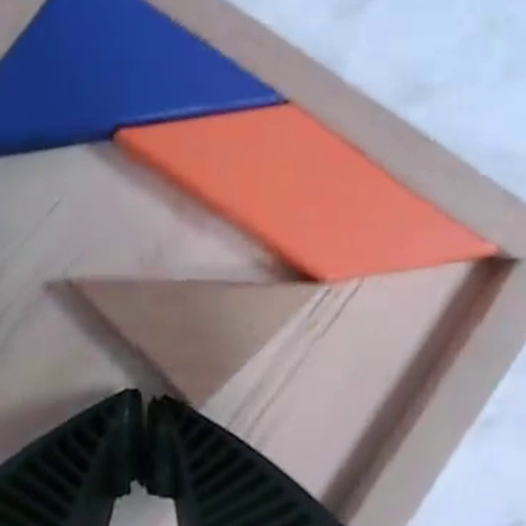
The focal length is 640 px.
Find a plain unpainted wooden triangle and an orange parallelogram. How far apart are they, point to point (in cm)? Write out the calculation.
Plain unpainted wooden triangle: at (195, 328), depth ~ 12.1 cm
Orange parallelogram: at (303, 184), depth ~ 11.9 cm
Offset across the image ~ 3.3 cm
Depth offset = 12.1 - 11.9 = 0.2 cm
Total distance = sqrt(offset across the image**2 + depth offset**2) = sqrt(3.3**2 + 0.2**2) = 3.3 cm
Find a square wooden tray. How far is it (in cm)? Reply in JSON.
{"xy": [460, 384], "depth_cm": 11.9}
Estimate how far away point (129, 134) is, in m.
0.12
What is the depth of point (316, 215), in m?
0.12
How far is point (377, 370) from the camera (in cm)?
12.4
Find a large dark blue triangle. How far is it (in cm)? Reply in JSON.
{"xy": [95, 76], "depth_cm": 11.9}
